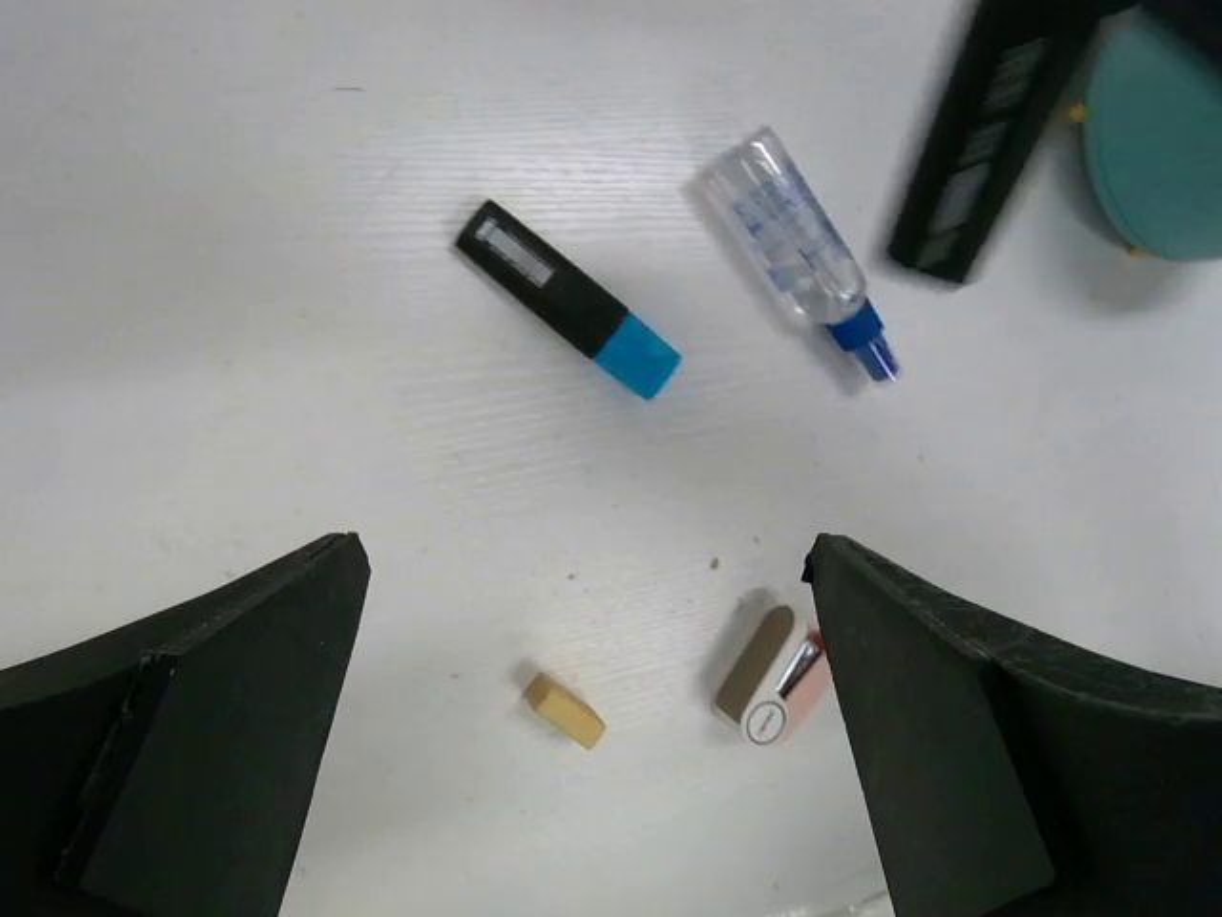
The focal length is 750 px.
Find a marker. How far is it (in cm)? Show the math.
Pixel: (568, 298)
Endpoints: (470, 220), (666, 381)
Span in the image = √((666 - 470)² + (381 - 220)²) = 254 px
Actual span ≈ 10.4 cm
Distance from the camera = focal length · actual span / span in the image = 750 · 10.4 / 254 = 30.7 cm
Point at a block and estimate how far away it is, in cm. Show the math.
Pixel: (568, 709)
Endpoints: (529, 683), (599, 739)
Span in the image = √((599 - 529)² + (739 - 683)²) = 90 px
Actual span ≈ 3.9 cm
Distance from the camera = focal length · actual span / span in the image = 750 · 3.9 / 90 = 32.5 cm
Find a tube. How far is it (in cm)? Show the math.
Pixel: (793, 247)
Endpoints: (732, 150), (881, 381)
Span in the image = √((881 - 732)² + (381 - 150)²) = 275 px
Actual span ≈ 12.8 cm
Distance from the camera = focal length · actual span / span in the image = 750 · 12.8 / 275 = 34.9 cm
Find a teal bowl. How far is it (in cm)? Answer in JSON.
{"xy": [1169, 134], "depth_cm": 35.4}
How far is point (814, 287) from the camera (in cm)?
33.9
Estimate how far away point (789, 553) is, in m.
0.369
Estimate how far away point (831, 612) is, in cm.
14.0
